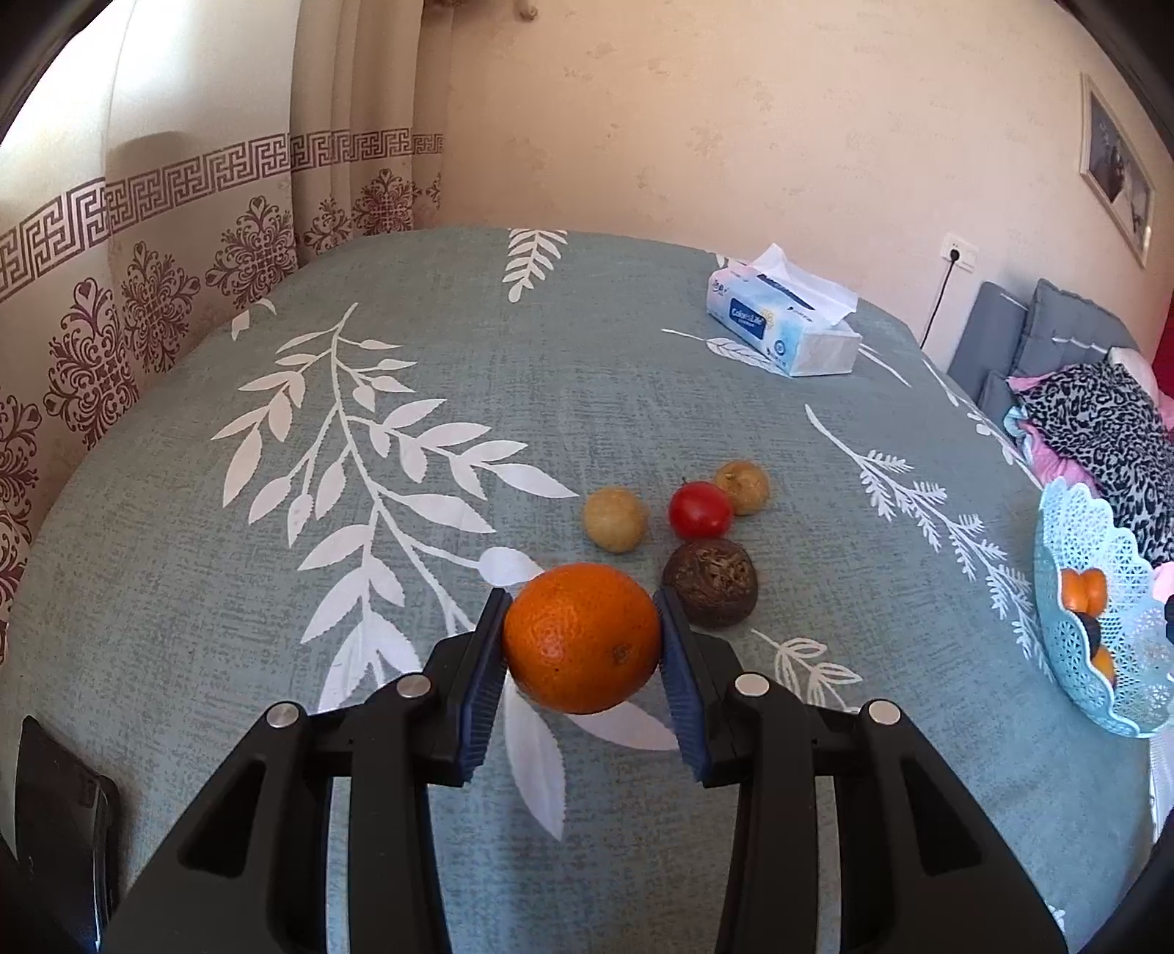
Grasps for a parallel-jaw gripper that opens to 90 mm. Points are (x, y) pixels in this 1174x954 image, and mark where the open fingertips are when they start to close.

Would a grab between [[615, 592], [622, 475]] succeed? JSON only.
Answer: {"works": true}

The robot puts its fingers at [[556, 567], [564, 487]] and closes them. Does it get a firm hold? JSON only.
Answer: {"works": false, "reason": "misses"}

